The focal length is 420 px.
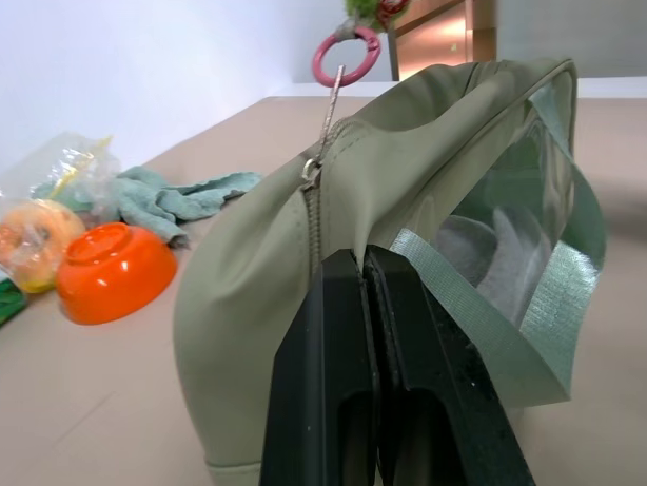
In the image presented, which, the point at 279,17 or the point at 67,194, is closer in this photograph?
the point at 67,194

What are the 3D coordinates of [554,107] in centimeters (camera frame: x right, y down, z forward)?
(9.9, -5.9, 17.6)

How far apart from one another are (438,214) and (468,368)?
3.06 inches

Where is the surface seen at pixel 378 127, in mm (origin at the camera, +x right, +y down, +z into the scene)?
(21, -45, 159)

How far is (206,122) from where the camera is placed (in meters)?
0.745

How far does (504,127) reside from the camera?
14.8cm

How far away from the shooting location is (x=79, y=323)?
34.7 centimetres

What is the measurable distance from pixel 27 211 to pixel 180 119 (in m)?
0.371

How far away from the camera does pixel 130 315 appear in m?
0.345

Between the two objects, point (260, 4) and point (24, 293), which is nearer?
point (24, 293)

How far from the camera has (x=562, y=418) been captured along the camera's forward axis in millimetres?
190

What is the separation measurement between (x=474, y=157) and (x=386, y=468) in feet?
0.346

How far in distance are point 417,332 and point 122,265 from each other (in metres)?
0.339

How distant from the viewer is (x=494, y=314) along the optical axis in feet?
0.381

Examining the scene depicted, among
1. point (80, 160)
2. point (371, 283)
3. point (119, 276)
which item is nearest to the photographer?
point (371, 283)

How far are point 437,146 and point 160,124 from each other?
2.121 ft

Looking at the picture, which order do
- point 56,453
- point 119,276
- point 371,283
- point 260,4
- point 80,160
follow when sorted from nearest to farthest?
point 371,283 < point 56,453 < point 119,276 < point 80,160 < point 260,4

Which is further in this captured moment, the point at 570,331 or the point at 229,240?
the point at 570,331

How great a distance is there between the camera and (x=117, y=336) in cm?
32.5

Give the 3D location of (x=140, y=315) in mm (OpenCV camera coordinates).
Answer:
(-151, 60, 342)

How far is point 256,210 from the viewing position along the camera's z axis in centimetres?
12.4

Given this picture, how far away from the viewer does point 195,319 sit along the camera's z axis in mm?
118

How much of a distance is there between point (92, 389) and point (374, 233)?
266mm
